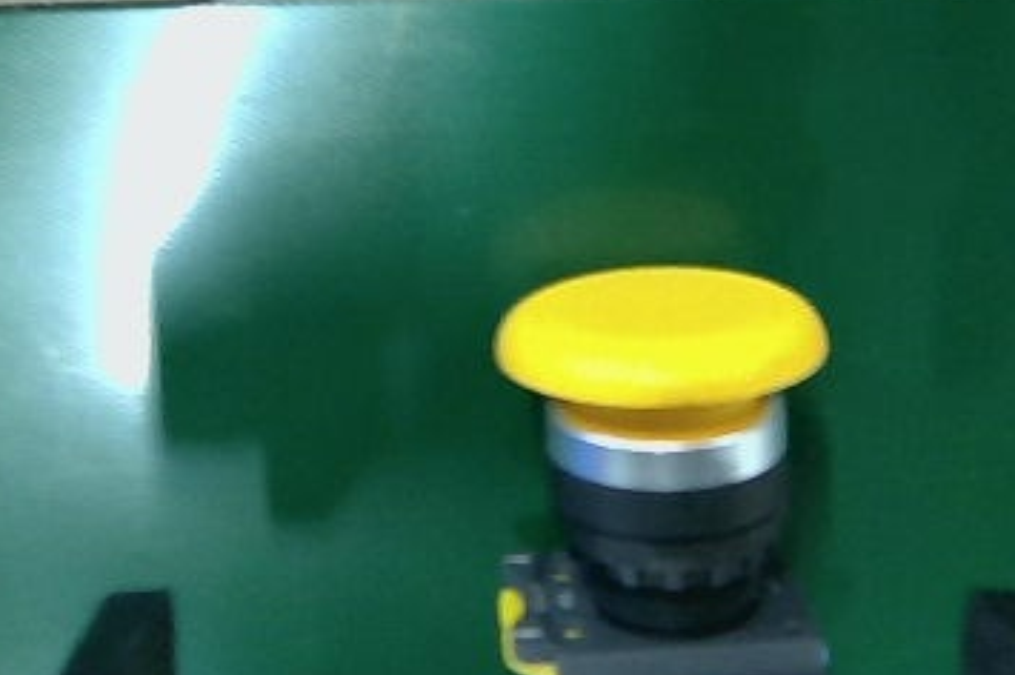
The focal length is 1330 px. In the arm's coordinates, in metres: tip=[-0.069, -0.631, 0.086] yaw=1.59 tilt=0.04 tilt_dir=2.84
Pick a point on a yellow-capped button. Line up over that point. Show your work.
Yellow-capped button: at (653, 338)
Going straight down, the gripper lands at: (574, 583)
Error right in the image ≈ 0.010 m
Error up in the image ≈ 0.034 m
Image right, in the arm's axes = (cos(yaw), sin(yaw)) = (cos(1.59), sin(1.59)) = (-0.019, 1.000)
Image up, in the arm's axes = (-sin(yaw), cos(yaw)) = (-1.000, -0.019)
Move = error right · image right + error up · image up = 0.010 · (-0.019, 1.000) + 0.034 · (-1.000, -0.019) = (-0.034, 0.009) m
New position = tip + move = (-0.069, -0.631) + (-0.034, 0.009) = (-0.103, -0.622) m
Length of the move = √((-0.034)² + 0.009²) = 0.035 m
Lined up to begin with (within 0.02 m)? 0.035 ≥ 0.02, so no
